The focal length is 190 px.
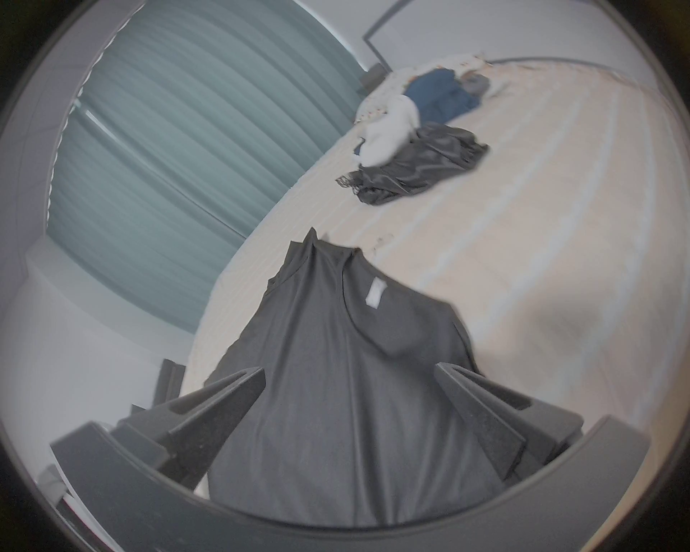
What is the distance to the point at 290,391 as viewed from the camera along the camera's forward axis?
8.73 inches

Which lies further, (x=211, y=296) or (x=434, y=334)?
(x=211, y=296)

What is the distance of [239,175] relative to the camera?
1.221 m

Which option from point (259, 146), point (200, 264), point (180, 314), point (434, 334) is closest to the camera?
point (434, 334)

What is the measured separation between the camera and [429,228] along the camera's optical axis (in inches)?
8.54

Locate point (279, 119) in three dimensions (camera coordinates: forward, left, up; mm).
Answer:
(1070, 478, 1142)

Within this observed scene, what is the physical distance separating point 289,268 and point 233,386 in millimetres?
316

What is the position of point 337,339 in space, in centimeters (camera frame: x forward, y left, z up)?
(21.9, 0.9, -7.7)

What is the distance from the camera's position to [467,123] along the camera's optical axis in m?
0.268

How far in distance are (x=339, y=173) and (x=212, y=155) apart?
1200 mm

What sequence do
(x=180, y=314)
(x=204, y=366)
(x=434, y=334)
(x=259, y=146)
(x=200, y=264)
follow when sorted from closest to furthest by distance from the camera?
(x=434, y=334) < (x=204, y=366) < (x=259, y=146) < (x=200, y=264) < (x=180, y=314)

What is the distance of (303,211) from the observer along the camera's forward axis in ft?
1.982

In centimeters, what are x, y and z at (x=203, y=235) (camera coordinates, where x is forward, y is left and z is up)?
(138.9, 125.0, 35.7)

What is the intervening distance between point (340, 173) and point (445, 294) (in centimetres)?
55.0

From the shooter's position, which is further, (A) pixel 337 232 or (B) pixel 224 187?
(B) pixel 224 187

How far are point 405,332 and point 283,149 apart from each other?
1.546m

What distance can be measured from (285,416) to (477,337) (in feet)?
0.791

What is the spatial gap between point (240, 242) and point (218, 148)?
80.1 cm

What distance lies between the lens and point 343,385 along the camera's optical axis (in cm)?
18.1

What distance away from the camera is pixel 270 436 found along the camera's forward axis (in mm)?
200

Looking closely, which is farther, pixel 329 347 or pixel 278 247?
pixel 278 247

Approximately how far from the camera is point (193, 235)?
135.6cm

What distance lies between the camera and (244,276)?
2.345 feet
